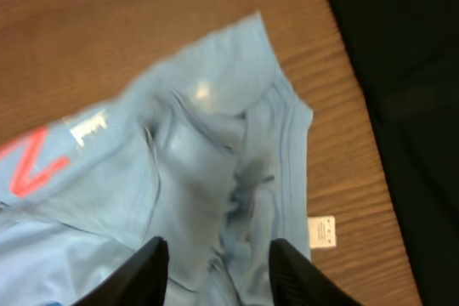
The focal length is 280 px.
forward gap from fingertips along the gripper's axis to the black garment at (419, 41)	171mm
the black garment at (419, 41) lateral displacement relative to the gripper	Right 165mm
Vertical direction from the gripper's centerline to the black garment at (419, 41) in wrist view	Up
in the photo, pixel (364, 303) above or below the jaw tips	Below
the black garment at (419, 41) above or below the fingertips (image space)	Above
